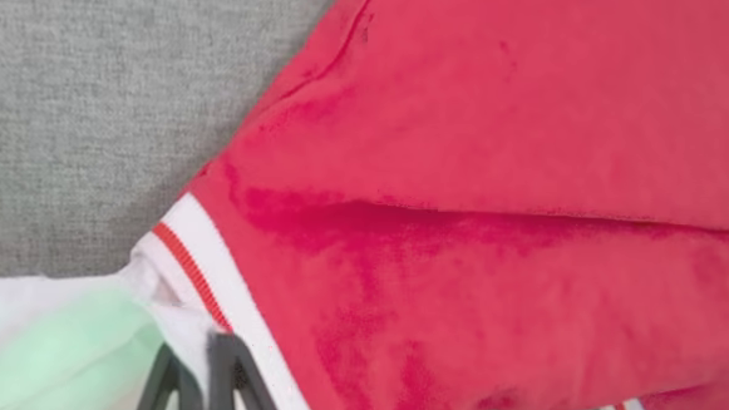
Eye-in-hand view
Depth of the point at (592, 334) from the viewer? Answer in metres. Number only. 0.197
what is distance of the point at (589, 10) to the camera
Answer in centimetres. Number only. 21.6
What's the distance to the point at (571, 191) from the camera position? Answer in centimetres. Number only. 20.0
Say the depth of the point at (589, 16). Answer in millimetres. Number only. 215
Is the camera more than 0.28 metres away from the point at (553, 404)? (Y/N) N.
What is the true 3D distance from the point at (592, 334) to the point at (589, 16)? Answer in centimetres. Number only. 9.8
